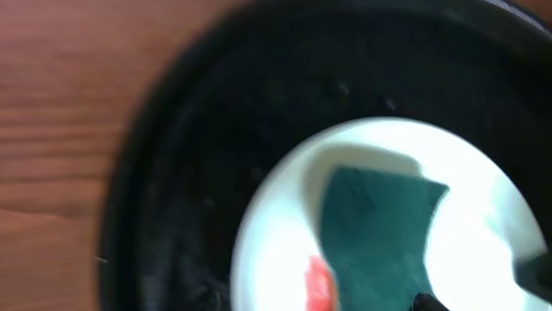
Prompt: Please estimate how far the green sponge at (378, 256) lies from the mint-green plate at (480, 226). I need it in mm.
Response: 77 mm.

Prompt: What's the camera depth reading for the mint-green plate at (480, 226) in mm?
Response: 243 mm.

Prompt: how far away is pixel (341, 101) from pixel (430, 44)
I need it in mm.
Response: 81 mm.

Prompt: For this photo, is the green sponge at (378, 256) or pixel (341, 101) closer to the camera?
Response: The green sponge at (378, 256).

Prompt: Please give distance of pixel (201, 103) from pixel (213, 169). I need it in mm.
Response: 41 mm.

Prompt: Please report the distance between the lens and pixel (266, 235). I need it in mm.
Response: 232 mm.

